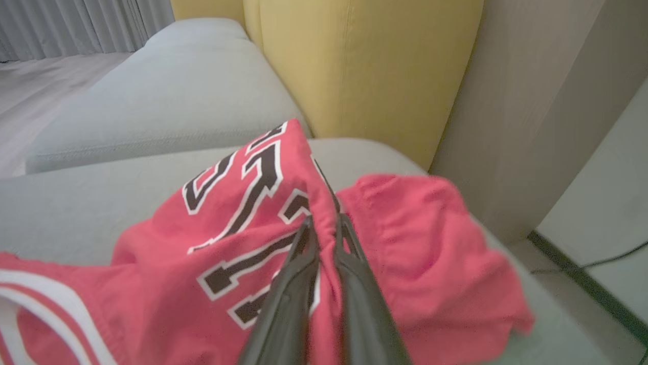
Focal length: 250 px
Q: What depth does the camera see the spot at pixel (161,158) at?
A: Depth: 34.5 centimeters.
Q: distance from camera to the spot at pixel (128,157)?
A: Roughly 47.4 centimeters.
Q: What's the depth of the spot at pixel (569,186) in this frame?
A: The depth is 57.5 centimeters.
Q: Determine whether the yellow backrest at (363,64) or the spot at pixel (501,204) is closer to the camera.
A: Looks like the yellow backrest at (363,64).
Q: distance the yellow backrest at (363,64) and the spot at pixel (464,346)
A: Around 46.8 centimeters, point to point.
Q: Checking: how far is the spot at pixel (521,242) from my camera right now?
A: Around 66.0 centimeters.
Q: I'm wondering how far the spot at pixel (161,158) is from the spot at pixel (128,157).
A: Straight line: 19.8 centimeters.
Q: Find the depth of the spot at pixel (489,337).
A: The depth is 16.3 centimeters.
